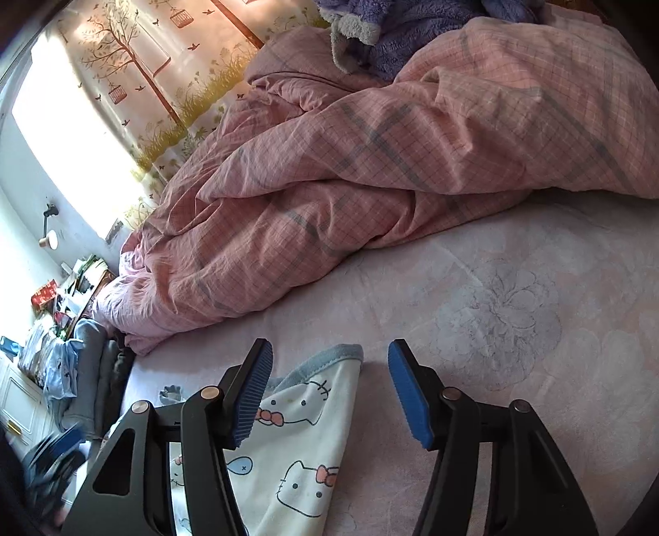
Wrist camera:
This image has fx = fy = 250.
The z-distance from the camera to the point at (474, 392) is 3.8 inches.
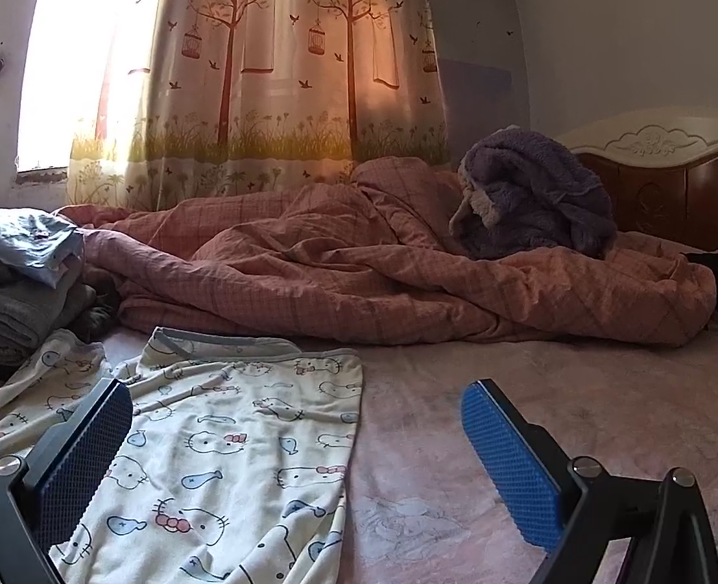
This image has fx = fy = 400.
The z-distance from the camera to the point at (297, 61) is 47.8 inches.
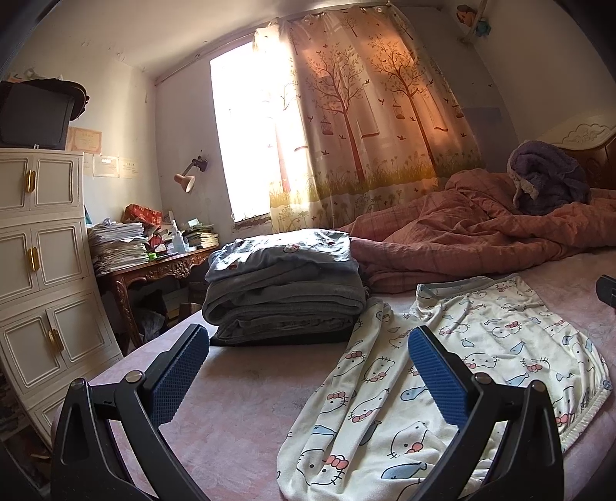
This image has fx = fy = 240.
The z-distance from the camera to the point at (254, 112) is 56.9 inches.
